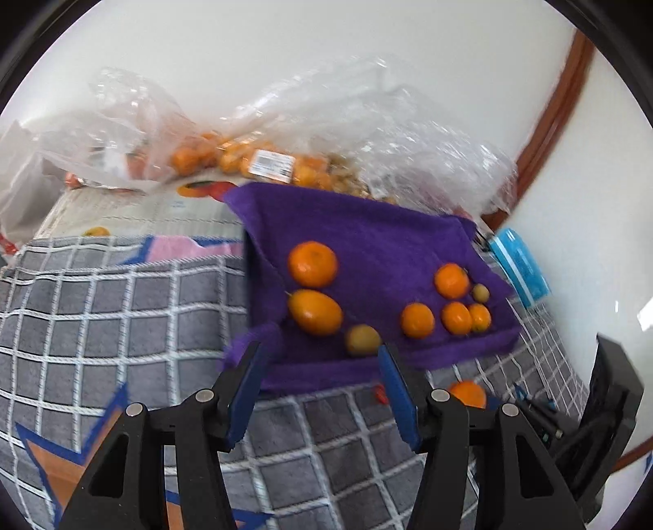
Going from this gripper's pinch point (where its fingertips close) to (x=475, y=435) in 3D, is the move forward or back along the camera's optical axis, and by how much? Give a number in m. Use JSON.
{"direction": "back", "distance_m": 0.072}

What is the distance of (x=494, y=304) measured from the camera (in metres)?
0.282

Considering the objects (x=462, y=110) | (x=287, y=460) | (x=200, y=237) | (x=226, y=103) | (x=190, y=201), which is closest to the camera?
(x=287, y=460)

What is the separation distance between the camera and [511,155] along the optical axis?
466 mm

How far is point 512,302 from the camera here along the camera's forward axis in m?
0.330

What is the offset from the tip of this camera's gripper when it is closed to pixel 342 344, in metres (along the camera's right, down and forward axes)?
(0.017, 0.014, 0.065)

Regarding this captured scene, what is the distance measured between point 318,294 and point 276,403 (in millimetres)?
84

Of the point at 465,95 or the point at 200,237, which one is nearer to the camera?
the point at 200,237

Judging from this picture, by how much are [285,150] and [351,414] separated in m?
0.314

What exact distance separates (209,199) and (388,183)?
0.804 ft

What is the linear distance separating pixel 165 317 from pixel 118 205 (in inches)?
6.73

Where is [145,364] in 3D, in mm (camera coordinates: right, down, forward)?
(-119, 55, 133)

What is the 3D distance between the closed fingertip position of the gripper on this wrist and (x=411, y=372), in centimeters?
5.5

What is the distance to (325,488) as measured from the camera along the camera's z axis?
12.1 centimetres

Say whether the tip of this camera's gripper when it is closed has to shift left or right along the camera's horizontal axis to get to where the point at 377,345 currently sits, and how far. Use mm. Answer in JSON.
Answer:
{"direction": "right", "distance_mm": 42}

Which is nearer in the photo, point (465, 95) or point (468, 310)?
point (468, 310)

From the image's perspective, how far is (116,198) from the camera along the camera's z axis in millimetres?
212

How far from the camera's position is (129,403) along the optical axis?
112 mm

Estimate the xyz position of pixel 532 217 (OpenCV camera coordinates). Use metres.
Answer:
(0.582, -0.182, 0.493)

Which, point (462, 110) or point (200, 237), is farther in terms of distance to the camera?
point (462, 110)

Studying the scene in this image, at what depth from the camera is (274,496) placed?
4.35 inches

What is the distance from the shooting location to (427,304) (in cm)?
26.1

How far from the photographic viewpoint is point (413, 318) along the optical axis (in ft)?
0.712

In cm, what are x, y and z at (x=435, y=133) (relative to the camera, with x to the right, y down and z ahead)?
(16.1, -21.2, 28.3)

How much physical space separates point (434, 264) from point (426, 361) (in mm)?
167

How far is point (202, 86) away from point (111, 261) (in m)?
0.289

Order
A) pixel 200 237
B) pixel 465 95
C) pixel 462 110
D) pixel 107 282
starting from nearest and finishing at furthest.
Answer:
pixel 107 282, pixel 200 237, pixel 465 95, pixel 462 110
